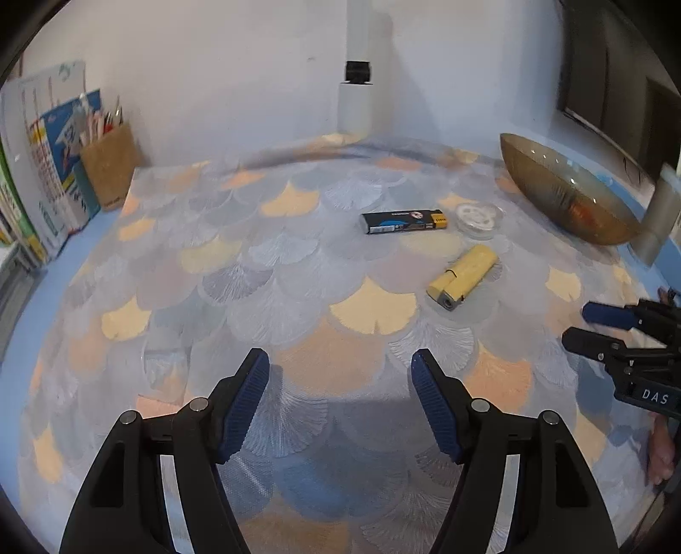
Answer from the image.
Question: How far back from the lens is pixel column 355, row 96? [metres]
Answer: ~0.252 m.

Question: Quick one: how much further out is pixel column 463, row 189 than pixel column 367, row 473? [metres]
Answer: ~0.191 m.

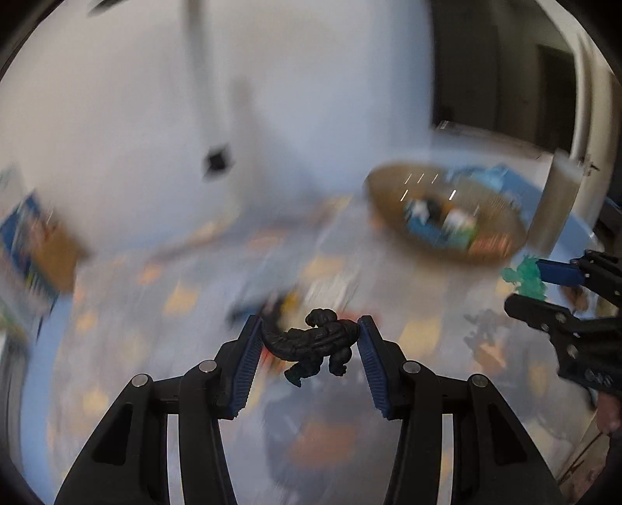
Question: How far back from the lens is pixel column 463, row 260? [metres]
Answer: ~0.225 m.

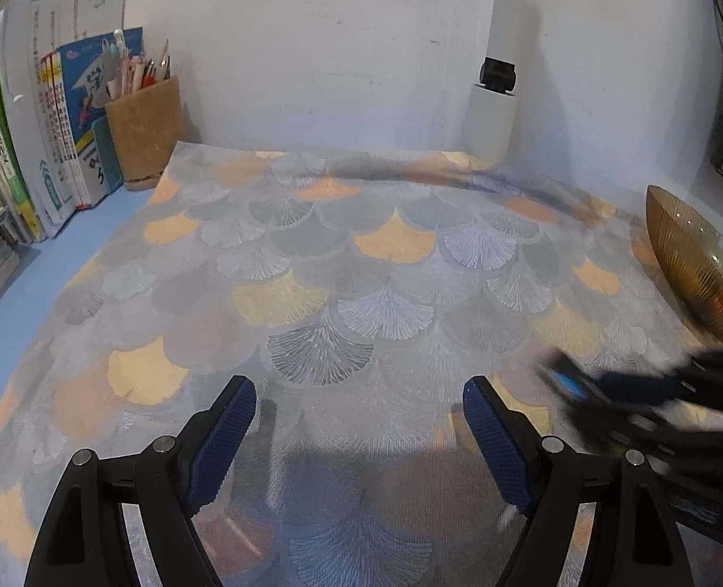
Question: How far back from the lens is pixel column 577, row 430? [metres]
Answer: ~0.129 m.

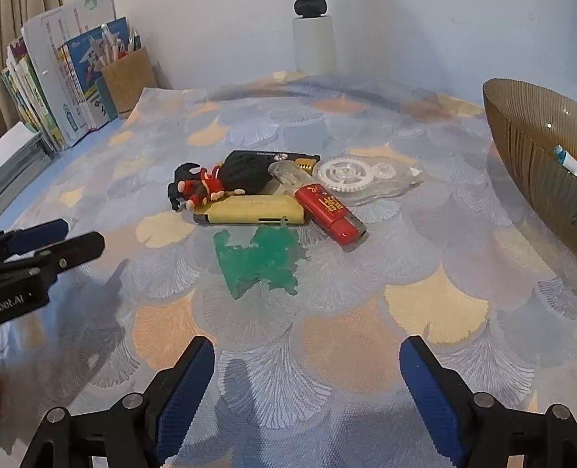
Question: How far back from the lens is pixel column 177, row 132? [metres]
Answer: ~0.337 m.

